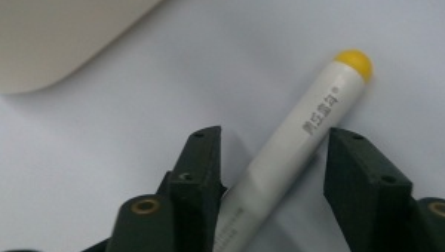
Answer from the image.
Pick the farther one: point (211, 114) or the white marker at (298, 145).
Point (211, 114).

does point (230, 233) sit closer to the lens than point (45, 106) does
Yes.

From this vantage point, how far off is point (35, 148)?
124 mm.

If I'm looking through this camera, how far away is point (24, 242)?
114 mm.

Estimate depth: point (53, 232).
114 mm.

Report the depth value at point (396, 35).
121 mm.

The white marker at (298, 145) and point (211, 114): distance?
36 mm.

